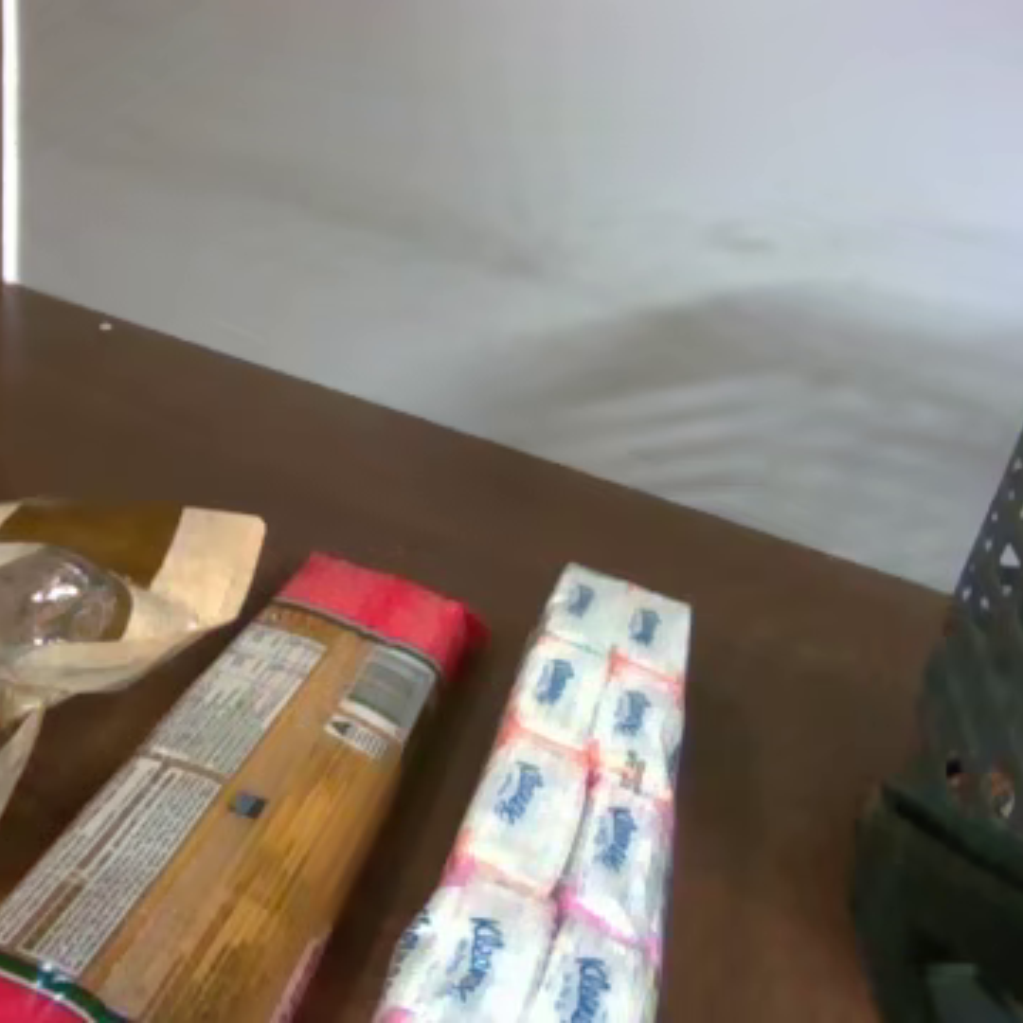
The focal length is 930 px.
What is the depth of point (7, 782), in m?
0.264
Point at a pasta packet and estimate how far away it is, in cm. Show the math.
Location: (203, 825)
Edges: (125, 762), (327, 942)
Size in pixels = √((327 − 125)² + (942 − 762)²) = 271 px
Real size ≈ 8.3 cm
Distance = focal length × real size / size in pixels = 930 × 8.3 / 271 = 28.5 cm
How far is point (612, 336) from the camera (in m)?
0.597
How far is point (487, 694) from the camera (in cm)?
40.1
